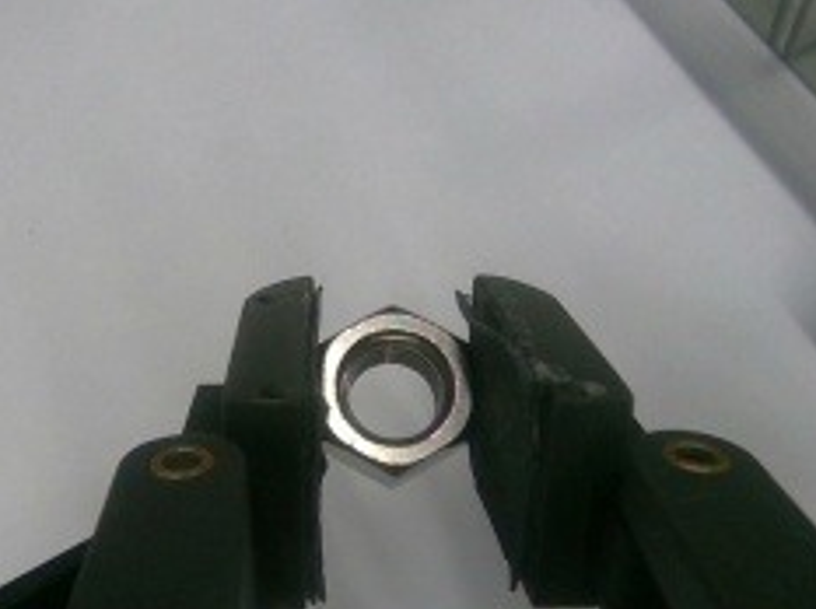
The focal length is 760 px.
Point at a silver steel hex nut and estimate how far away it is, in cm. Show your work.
Position in the image: (393, 337)
Edge pixels: (387, 309), (405, 469)
Span in the image = √((405 - 387)² + (469 - 309)²) = 161 px
True span ≈ 2.1 cm
Depth = focal length · true span / span in the image = 760 · 2.1 / 161 = 9.9 cm
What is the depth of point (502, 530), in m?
0.09
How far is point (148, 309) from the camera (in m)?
0.16
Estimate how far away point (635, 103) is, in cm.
14.2
